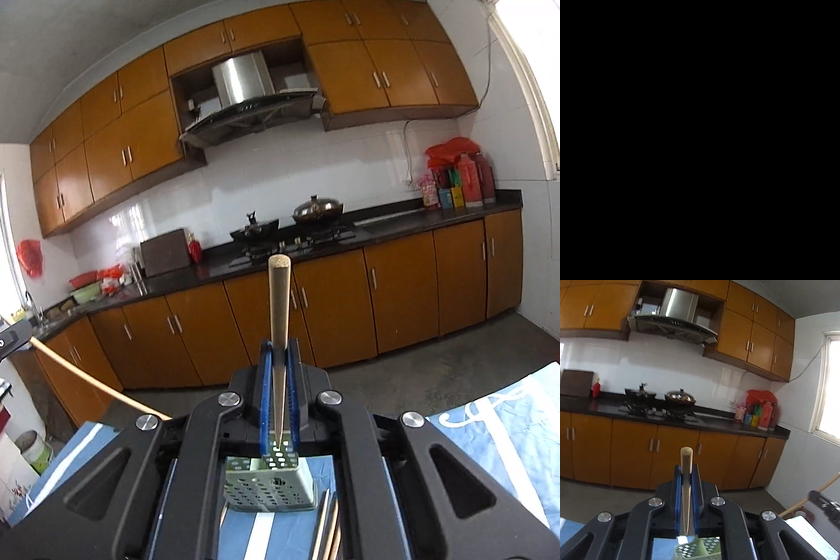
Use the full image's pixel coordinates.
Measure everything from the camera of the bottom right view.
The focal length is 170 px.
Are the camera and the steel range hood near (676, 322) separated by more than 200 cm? No.
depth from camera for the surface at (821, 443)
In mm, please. 1347 mm.
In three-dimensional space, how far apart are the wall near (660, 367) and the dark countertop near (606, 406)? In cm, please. 72.6 cm.
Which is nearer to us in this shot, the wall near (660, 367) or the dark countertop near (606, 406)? The dark countertop.
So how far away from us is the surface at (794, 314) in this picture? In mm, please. 1653 mm.
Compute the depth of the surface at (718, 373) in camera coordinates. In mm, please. 1935 mm.
